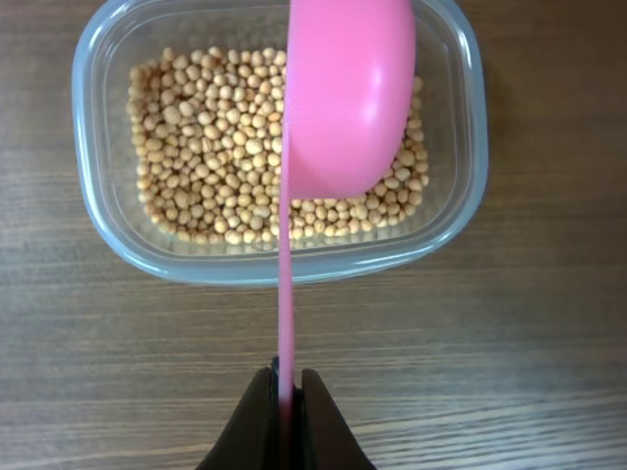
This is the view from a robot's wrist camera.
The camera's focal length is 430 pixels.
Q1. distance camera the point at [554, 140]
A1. The depth is 26.1 centimeters.

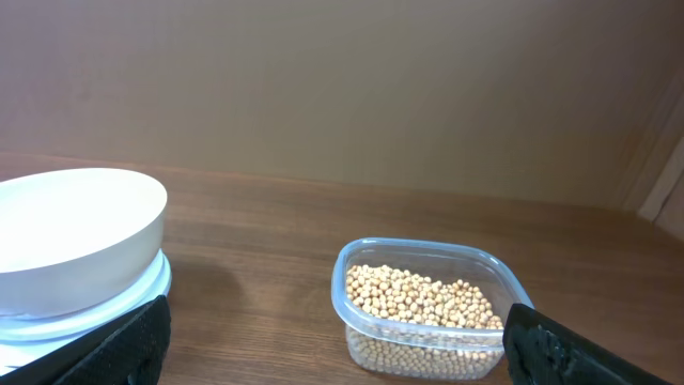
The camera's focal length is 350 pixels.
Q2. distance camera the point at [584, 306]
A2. The depth is 38.9 centimeters.

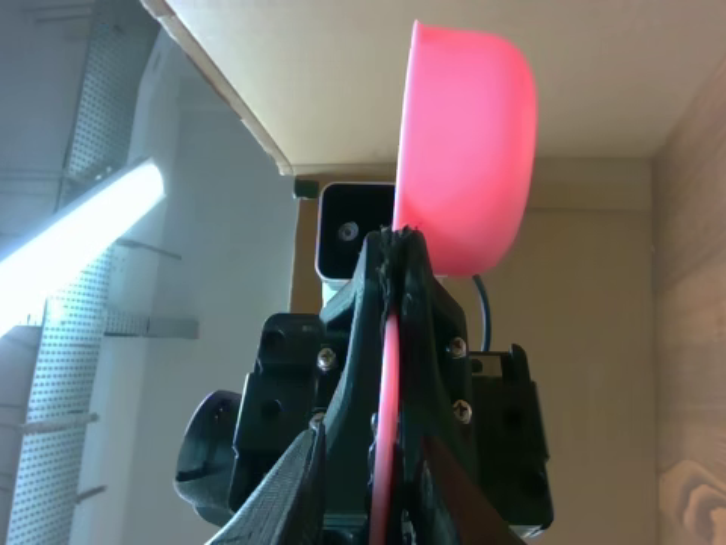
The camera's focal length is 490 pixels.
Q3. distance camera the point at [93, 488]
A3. The depth is 187.3 centimeters.

